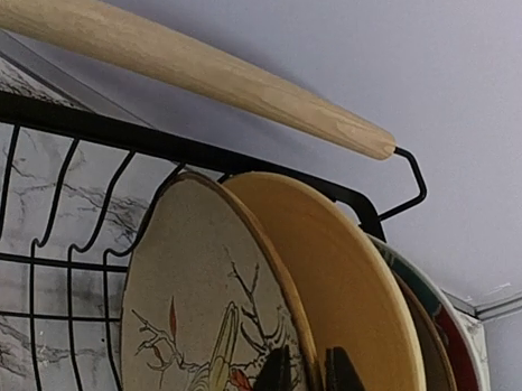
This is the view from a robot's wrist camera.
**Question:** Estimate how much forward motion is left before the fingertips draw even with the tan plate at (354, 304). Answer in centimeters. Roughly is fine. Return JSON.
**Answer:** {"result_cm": 2}

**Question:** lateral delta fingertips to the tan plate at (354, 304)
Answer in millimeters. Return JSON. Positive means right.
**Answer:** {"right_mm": 14}

